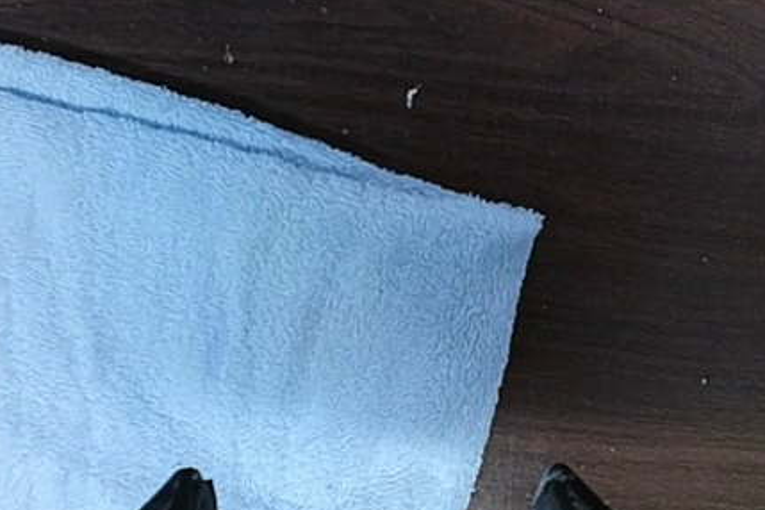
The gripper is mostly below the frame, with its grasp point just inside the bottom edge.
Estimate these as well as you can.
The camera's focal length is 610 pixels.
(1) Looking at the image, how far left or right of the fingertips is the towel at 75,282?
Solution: Left: 3.6 inches.
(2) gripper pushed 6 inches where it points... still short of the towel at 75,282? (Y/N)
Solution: N.
